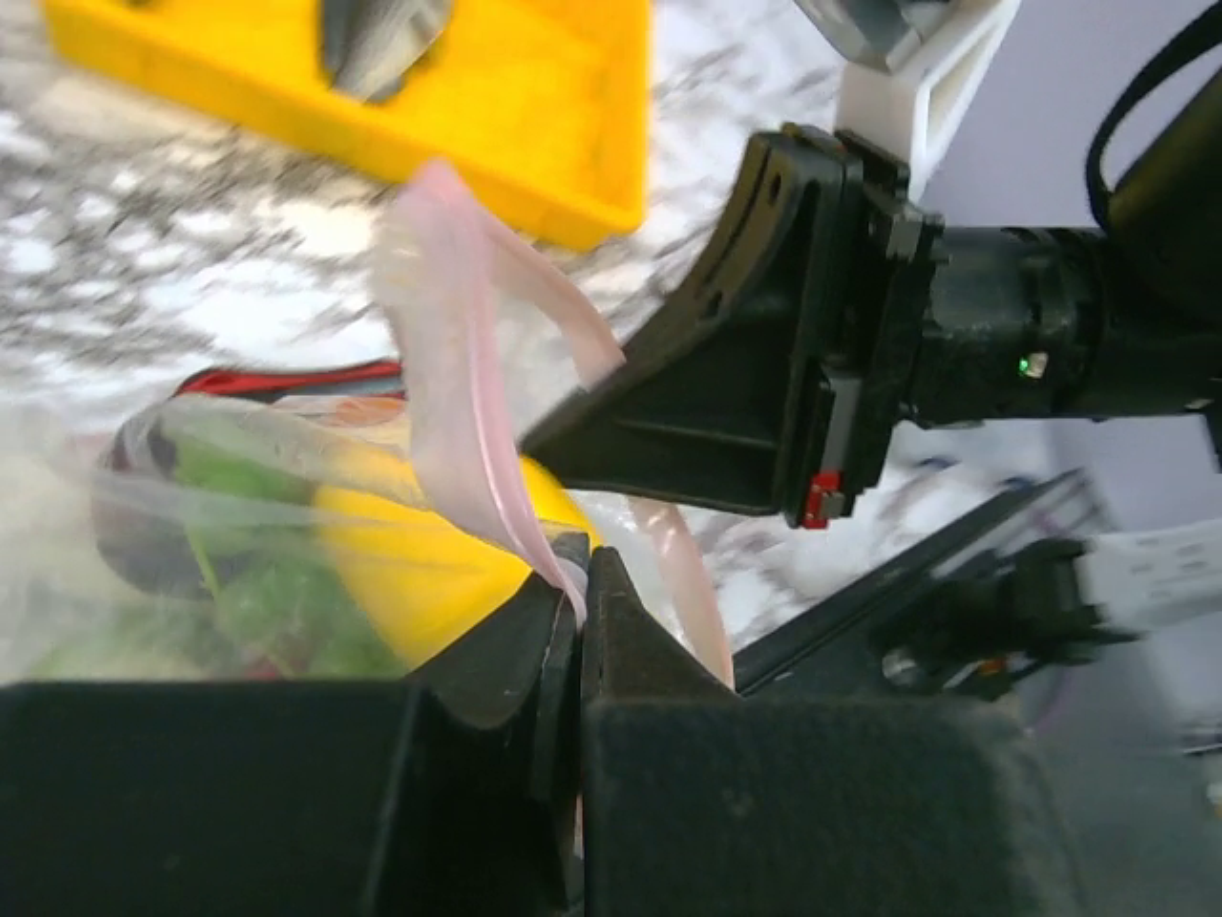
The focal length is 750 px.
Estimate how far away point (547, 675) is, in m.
0.081
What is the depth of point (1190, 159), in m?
0.161
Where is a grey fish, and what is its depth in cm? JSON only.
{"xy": [388, 33], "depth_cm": 50.0}
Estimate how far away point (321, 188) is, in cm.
47.9
